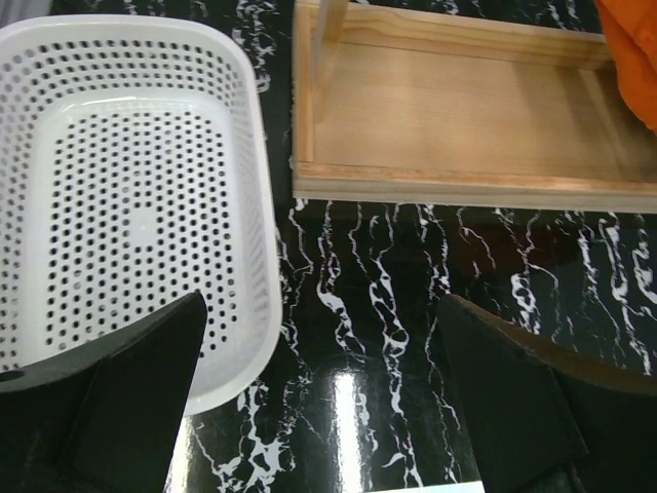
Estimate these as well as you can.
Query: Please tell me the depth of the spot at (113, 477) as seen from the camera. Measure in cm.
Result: 8.3 cm
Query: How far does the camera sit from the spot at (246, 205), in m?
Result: 0.393 m
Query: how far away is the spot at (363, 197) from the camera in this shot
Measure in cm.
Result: 44.0 cm
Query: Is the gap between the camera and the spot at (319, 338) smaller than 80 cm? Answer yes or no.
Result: Yes
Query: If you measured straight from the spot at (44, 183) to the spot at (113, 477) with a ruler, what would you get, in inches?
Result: 15.8 in
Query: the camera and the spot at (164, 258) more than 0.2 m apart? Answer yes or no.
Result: Yes
